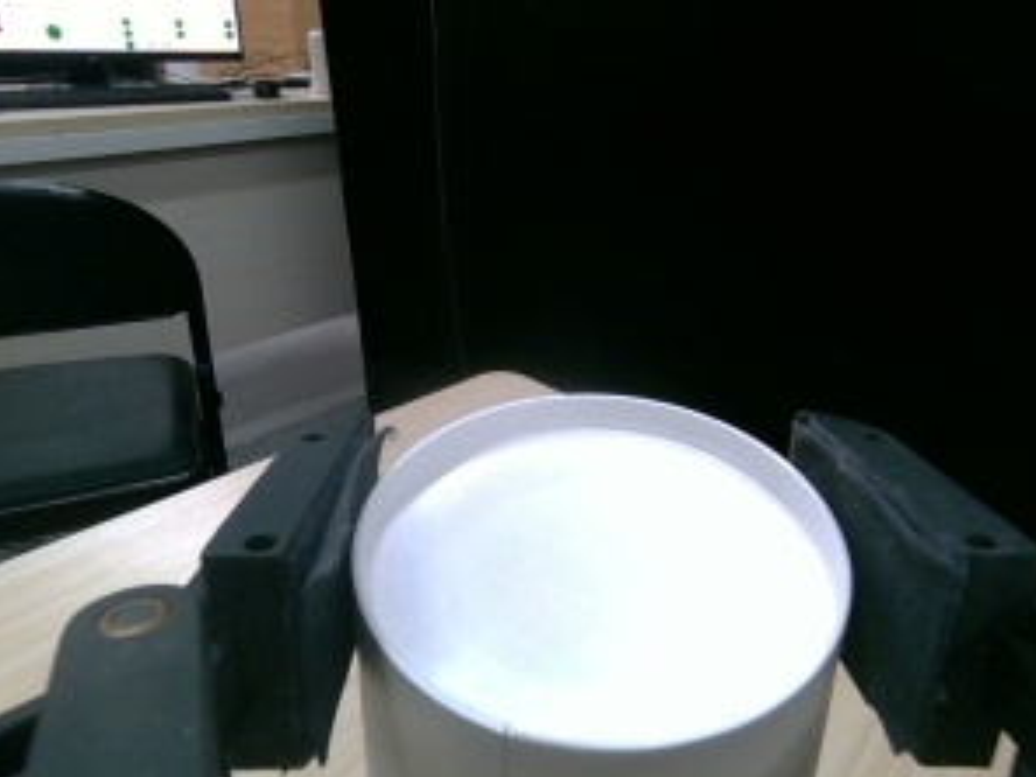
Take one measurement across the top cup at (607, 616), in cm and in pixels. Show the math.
Actual size: about 4.9 cm
Edge pixels: (362, 616), (848, 616)
Apparent size = 848 - 362 = 486 px
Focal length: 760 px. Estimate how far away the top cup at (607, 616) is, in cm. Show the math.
Depth = focal length * actual size / apparent size = 760 * 4.9 / 486 = 7.7 cm
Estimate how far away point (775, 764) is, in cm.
7.1
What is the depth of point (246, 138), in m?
1.411
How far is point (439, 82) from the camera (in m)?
1.312
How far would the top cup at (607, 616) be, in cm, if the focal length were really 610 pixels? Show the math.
Depth = focal length * actual size / apparent size = 610 * 4.9 / 486 = 6.2 cm
